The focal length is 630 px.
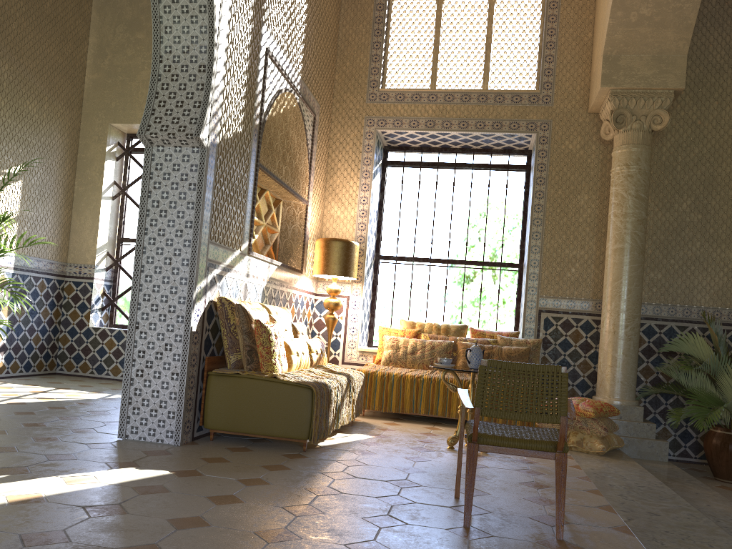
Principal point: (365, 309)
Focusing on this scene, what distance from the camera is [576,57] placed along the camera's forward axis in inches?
428

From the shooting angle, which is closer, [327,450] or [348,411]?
[327,450]

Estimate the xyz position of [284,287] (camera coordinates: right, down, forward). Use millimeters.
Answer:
(-1232, -336, 9611)

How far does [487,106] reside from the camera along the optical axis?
437 inches

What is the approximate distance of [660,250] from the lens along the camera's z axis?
1048 centimetres

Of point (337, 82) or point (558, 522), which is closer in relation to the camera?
point (558, 522)

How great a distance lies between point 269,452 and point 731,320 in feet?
26.0

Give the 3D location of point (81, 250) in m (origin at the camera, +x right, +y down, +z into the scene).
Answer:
(-5.54, -1.16, 12.35)

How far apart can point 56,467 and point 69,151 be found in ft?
29.0

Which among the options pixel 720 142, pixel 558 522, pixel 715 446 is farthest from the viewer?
pixel 720 142

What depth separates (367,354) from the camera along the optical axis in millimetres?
11261

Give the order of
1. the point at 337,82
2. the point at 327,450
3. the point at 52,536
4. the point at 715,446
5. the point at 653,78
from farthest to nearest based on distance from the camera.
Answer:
the point at 337,82 → the point at 653,78 → the point at 715,446 → the point at 327,450 → the point at 52,536

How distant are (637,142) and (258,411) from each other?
7.12 meters

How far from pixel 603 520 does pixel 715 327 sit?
21.8 feet

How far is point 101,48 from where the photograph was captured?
12.5 m

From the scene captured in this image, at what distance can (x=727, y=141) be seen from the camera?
34.0 ft

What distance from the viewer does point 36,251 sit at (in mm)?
11525

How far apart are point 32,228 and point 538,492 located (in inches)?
391

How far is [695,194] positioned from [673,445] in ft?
13.6

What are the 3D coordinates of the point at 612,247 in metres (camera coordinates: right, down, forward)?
(3.84, -0.97, 9.83)

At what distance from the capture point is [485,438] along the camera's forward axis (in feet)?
15.5

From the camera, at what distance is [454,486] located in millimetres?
5739

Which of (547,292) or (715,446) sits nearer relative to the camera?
(715,446)
